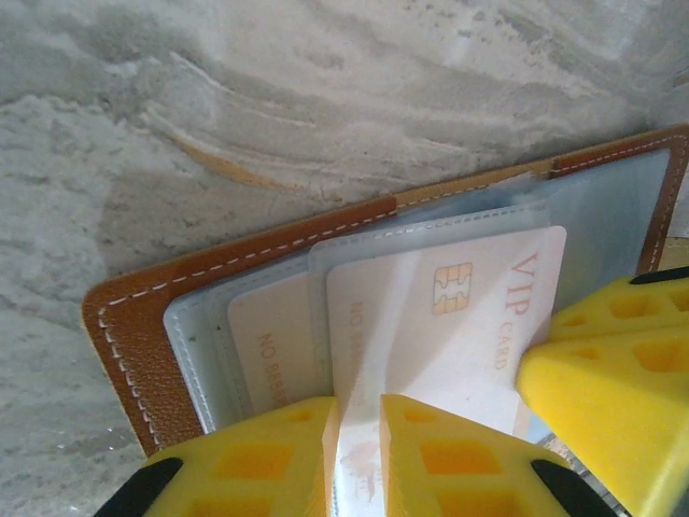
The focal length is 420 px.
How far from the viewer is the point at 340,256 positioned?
0.078 meters

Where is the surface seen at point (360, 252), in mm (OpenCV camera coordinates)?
(2, -1, 79)

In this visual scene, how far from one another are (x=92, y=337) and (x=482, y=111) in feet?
0.279

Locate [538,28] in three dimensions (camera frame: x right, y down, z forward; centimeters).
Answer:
(3.9, -4.8, 8.7)

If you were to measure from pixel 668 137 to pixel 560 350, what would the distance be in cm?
7.1

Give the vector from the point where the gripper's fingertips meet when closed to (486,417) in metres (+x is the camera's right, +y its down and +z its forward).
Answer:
(0.035, 0.007, 0.018)

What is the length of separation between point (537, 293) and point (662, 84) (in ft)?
0.238

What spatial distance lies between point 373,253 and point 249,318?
2.5cm

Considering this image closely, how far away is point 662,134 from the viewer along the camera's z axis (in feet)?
0.379

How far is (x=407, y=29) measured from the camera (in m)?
0.074

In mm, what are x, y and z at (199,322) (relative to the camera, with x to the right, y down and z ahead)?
(-25, 10, 70)

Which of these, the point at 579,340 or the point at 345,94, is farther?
the point at 579,340

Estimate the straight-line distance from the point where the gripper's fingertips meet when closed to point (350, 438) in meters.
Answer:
0.006

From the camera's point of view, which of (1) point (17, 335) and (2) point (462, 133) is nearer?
(1) point (17, 335)

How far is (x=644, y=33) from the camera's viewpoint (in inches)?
4.06

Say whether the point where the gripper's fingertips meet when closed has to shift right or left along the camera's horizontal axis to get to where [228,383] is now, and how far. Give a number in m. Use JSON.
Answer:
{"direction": "left", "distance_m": 0.023}

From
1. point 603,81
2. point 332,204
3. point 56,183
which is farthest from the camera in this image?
point 603,81

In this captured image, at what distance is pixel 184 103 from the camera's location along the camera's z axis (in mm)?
62

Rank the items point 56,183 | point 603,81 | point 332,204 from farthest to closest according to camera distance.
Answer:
point 603,81
point 332,204
point 56,183

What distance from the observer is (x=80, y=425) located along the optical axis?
0.246 feet

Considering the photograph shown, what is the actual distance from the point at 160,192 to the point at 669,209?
0.147 meters

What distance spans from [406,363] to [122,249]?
6.0 centimetres

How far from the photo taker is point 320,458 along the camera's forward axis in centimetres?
6.7

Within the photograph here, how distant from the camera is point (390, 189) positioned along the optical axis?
3.39 inches

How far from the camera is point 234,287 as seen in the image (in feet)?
0.232

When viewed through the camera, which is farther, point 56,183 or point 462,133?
point 462,133

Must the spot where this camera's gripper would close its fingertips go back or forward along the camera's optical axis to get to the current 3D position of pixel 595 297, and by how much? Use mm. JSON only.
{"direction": "forward", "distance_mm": 20}
